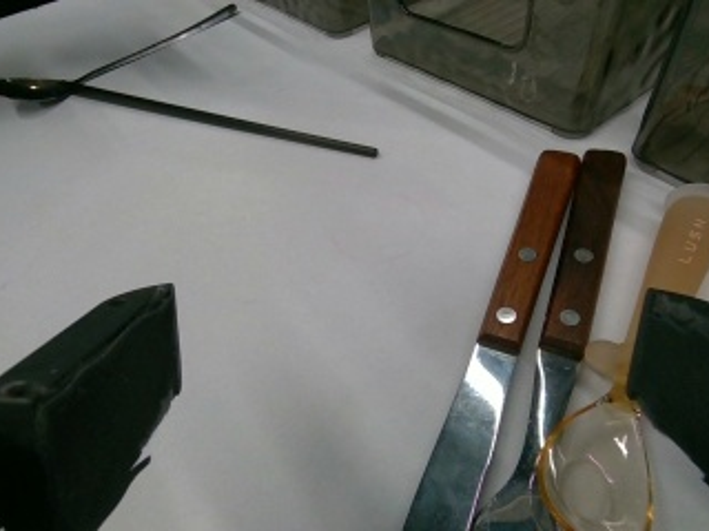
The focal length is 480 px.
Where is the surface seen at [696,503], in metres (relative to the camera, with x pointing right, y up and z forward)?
(0.082, -0.057, 0.115)

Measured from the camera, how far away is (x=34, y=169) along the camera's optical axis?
10.44 inches

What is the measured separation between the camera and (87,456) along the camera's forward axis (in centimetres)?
6.0

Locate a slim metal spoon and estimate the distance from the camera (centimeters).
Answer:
[165, 43], 35.6 centimeters

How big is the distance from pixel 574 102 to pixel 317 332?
0.474 ft

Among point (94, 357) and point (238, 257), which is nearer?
point (94, 357)

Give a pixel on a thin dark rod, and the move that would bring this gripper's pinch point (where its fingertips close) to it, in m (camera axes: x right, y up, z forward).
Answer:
[227,120], offset (-0.079, 0.087, 0.153)

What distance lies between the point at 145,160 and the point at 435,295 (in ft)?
0.578

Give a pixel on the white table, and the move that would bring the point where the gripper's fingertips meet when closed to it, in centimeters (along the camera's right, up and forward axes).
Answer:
[251,288], offset (-4.8, -0.2, 7.1)

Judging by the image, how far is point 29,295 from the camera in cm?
19.9

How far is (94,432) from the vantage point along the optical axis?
6.2cm

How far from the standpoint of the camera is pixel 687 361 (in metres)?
0.075

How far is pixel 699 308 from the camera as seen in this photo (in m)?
0.076

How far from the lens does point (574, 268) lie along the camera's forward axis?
156 mm

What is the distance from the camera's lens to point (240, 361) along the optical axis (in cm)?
16.3

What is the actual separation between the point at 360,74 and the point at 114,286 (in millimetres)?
179

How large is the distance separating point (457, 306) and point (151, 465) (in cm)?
10.8

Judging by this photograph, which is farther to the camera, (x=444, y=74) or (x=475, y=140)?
(x=444, y=74)

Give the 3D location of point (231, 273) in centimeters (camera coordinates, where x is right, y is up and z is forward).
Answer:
(-4.9, -0.3, 19.1)

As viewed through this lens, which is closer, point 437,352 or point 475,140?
point 437,352

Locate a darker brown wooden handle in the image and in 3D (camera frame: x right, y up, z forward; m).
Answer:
(579, 275), at (0.072, -0.003, 0.155)

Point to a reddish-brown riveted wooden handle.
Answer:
(521, 284)
